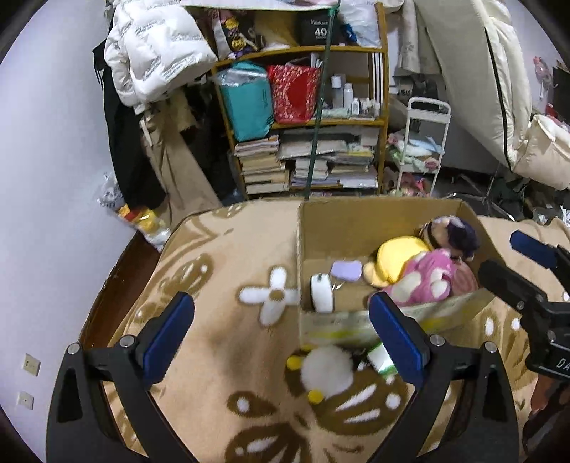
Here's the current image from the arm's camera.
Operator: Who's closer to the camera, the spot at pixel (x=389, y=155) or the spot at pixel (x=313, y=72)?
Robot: It's the spot at pixel (x=313, y=72).
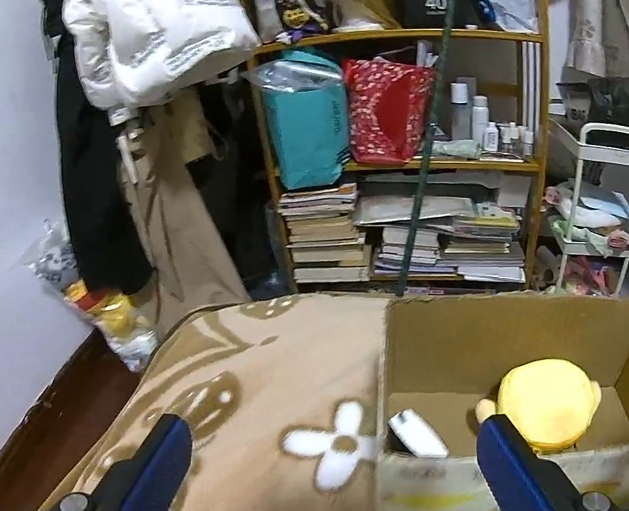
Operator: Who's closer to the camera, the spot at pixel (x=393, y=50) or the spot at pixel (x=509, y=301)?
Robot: It's the spot at pixel (x=509, y=301).
